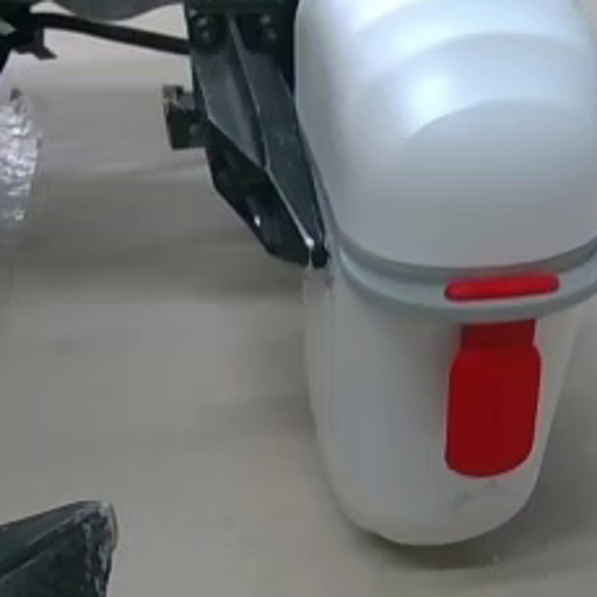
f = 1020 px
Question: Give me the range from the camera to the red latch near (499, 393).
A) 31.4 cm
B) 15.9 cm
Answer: B

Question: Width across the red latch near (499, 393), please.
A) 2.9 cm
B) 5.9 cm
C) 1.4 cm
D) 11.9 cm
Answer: C

